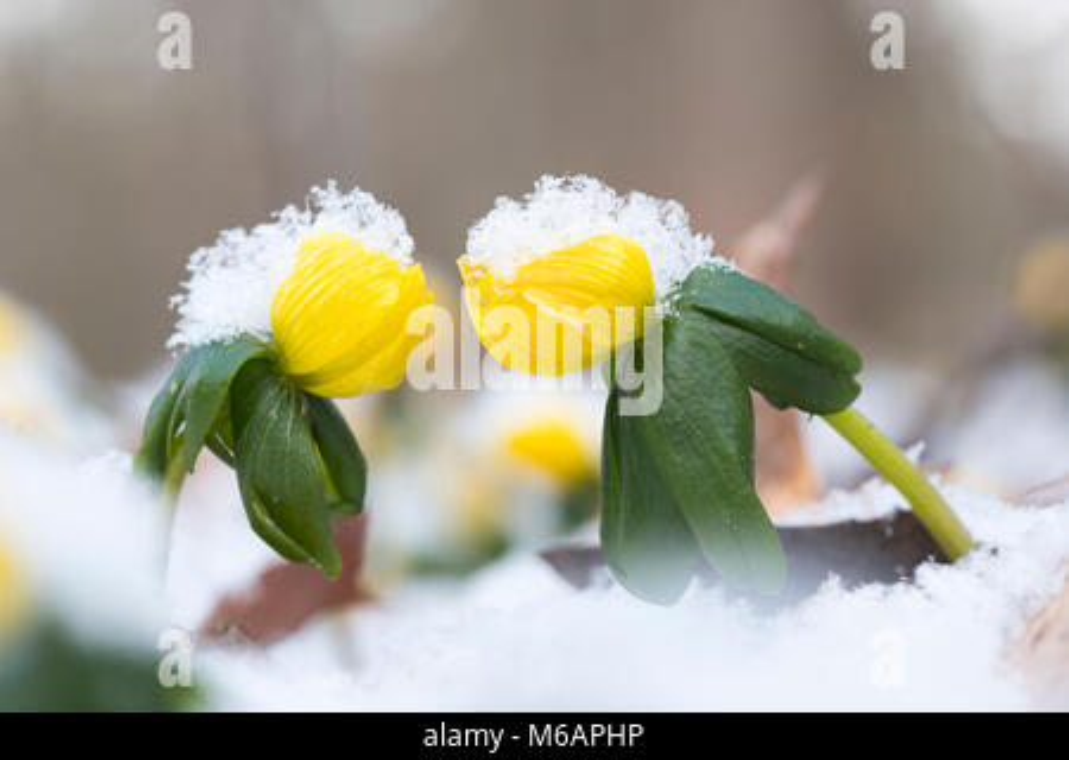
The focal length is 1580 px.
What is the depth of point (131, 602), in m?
0.159
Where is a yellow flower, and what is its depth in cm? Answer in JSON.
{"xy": [561, 305], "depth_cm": 14.7}
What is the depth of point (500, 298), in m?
0.147
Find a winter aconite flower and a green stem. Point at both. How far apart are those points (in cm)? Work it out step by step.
Winter aconite flower: pixel (692, 376), depth ≈ 14.8 cm
Green stem: pixel (906, 480), depth ≈ 17.2 cm
Difference in the image plane ≈ 2.8 cm
Depth difference = 17.2 - 14.8 = 2.4 cm
Distance = √(difference in the image plane² + depth difference²) = √(2.8² + 2.4²) = 3.7 cm
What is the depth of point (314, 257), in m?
0.159
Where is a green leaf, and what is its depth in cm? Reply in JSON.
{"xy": [711, 457], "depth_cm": 14.6}
